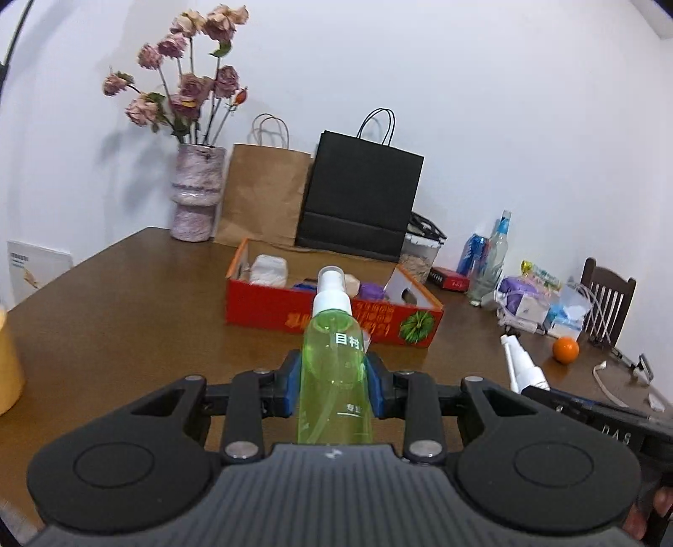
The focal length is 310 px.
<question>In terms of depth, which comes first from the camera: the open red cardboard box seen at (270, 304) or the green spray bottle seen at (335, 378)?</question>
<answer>The green spray bottle</answer>
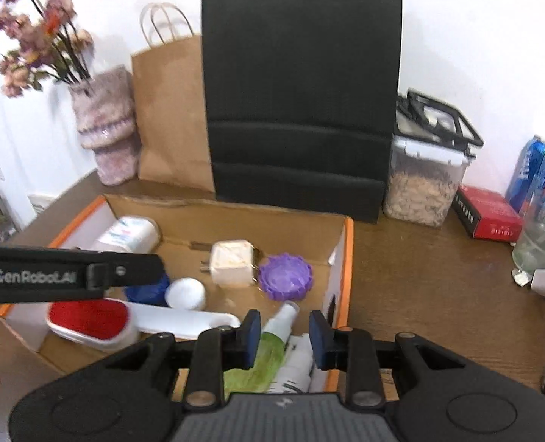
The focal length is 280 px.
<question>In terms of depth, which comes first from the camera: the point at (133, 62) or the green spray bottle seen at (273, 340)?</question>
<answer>The green spray bottle seen at (273, 340)</answer>
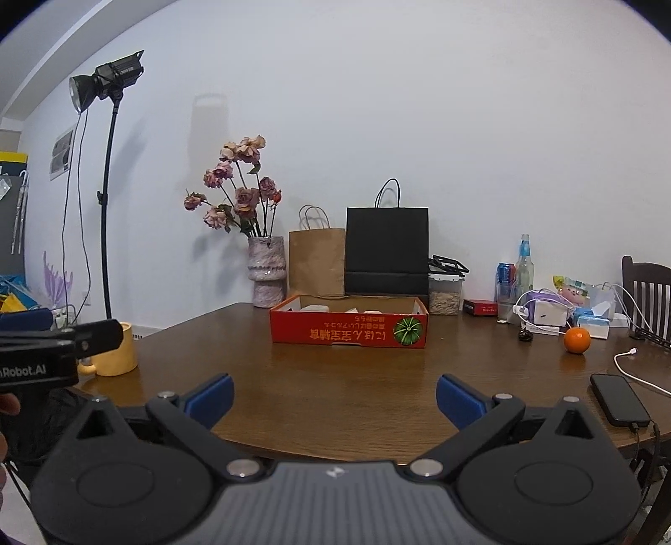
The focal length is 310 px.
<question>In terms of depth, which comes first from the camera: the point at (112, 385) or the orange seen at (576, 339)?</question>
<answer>The point at (112, 385)</answer>
